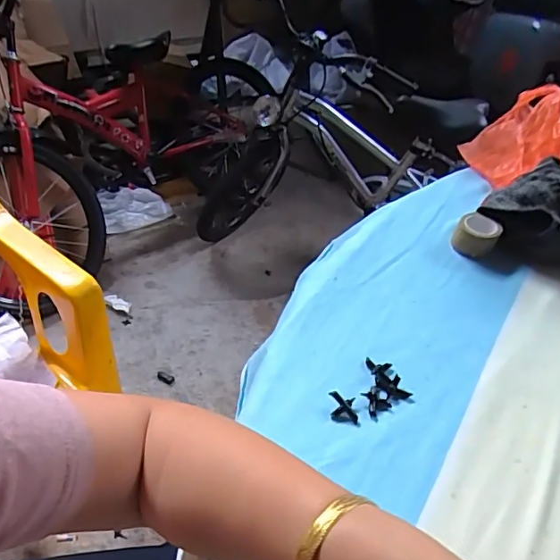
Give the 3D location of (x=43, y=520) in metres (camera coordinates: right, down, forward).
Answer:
(-0.115, 0.117, 0.228)

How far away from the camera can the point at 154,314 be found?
1.578 metres

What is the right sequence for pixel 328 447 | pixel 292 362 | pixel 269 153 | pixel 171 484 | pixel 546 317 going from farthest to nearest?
pixel 269 153, pixel 546 317, pixel 292 362, pixel 328 447, pixel 171 484

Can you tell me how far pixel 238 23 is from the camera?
2.695 meters

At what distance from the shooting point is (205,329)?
1.533 meters

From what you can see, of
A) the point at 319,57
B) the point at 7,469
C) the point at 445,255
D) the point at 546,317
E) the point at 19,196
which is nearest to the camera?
the point at 7,469

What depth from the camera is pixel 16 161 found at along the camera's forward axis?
146.6 centimetres

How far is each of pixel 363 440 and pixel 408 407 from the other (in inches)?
1.82

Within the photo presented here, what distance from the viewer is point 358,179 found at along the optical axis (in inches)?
66.72

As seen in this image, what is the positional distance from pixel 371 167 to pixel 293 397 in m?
1.380

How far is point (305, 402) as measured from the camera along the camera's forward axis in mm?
380

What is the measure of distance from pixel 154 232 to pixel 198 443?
1667 mm

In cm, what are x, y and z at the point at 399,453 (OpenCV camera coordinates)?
(8.1, 12.0, 35.5)

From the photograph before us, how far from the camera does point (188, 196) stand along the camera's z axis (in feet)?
6.595

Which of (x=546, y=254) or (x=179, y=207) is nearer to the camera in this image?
(x=546, y=254)

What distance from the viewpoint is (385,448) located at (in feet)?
1.174

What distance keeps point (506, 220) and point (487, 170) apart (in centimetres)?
13.5

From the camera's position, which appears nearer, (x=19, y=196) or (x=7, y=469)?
(x=7, y=469)

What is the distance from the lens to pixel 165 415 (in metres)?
0.302

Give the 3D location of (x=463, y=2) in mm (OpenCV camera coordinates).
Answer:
(750, -1143, 2416)

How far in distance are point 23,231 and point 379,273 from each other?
62.1 centimetres

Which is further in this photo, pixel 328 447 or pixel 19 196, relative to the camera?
pixel 19 196

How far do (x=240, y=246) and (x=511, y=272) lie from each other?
4.545 feet
